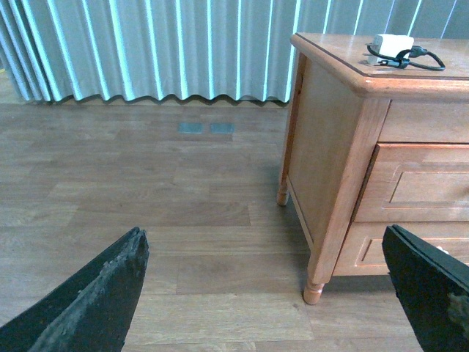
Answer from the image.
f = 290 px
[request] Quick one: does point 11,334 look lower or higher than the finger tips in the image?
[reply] Lower.
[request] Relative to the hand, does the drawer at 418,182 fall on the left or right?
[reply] Right.
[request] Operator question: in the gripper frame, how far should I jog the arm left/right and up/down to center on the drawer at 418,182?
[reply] 27.2 cm to the right and 15.9 cm down.
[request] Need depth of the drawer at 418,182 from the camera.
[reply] 44.4 cm.
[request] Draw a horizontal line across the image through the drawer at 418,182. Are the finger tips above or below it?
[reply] Below.
